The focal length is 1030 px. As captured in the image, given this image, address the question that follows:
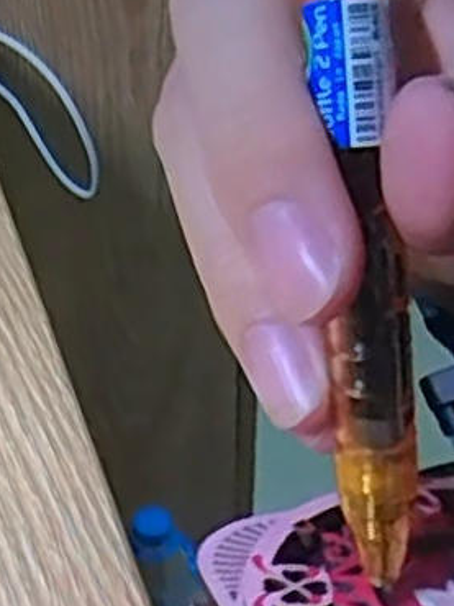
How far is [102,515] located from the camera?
234 mm

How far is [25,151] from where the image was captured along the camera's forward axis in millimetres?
744

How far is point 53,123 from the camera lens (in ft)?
2.326

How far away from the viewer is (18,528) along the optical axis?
0.756 ft

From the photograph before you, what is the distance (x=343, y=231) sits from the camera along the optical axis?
0.124 meters

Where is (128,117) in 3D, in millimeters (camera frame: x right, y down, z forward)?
(-74, -140, 762)

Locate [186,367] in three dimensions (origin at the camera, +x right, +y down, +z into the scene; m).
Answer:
(-0.036, 0.054, 0.884)

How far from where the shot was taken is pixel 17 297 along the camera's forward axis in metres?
0.311

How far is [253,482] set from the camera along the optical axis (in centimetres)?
91.9

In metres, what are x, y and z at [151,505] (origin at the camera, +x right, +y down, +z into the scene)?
(-0.066, 0.171, 0.902)

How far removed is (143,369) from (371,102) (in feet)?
2.471

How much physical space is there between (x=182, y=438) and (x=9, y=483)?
26.12 inches

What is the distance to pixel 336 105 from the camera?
12.7 centimetres

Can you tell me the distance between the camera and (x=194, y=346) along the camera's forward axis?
878mm
